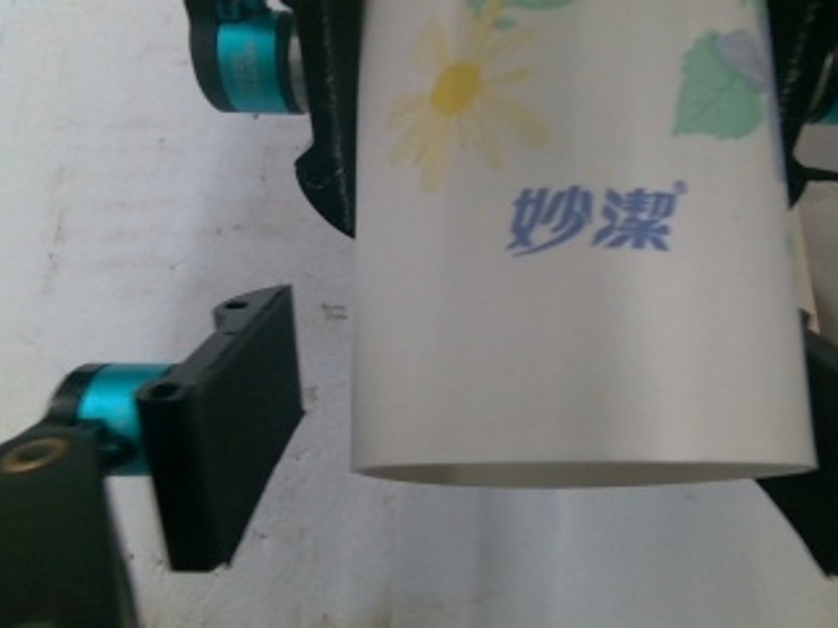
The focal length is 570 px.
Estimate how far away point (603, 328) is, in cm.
5.1
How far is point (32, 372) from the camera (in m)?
0.183
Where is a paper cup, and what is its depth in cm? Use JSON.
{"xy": [577, 262], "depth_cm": 5.1}
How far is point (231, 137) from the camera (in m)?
0.211
